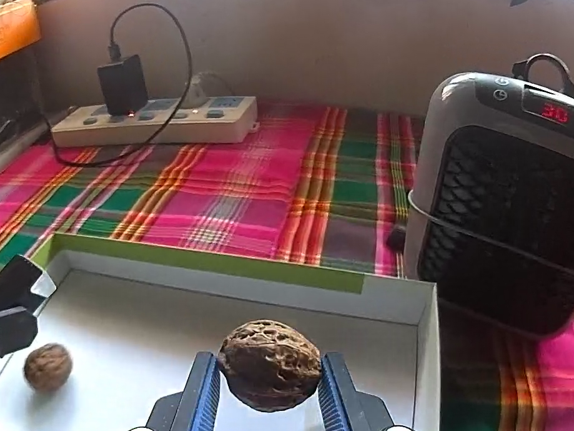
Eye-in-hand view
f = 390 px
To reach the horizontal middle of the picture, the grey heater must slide left.
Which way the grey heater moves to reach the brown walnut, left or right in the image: left.
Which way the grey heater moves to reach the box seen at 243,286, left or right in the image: left.
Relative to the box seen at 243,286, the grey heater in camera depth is closer.
